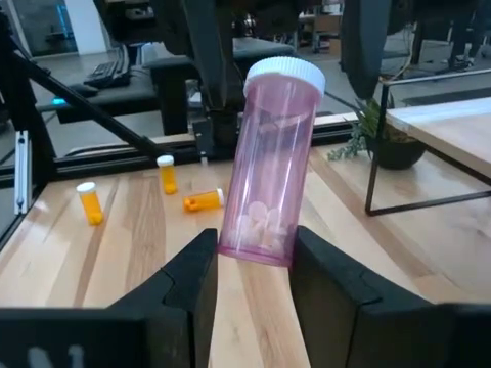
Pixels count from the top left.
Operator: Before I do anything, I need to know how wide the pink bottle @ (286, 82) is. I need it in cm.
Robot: About 2.4 cm.
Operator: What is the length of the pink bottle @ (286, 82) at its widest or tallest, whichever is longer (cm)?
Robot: About 6.3 cm.
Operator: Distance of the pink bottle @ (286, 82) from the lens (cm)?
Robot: About 10.5 cm.
